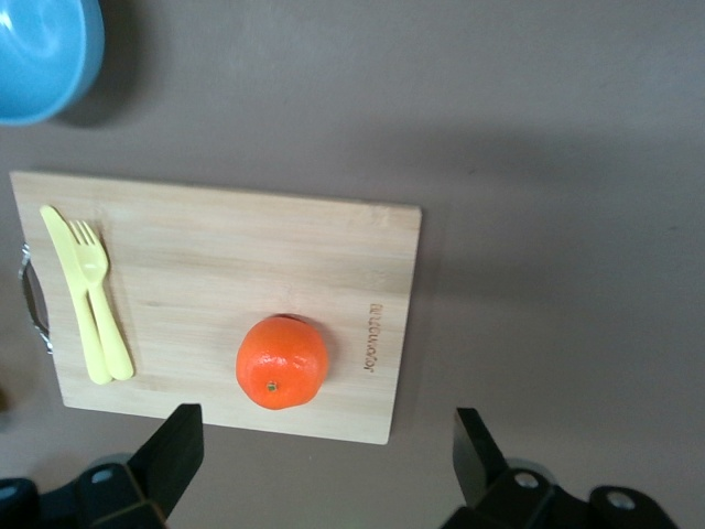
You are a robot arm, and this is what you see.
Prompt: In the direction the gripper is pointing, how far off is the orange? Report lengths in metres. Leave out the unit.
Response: 0.165

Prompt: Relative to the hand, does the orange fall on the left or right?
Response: left

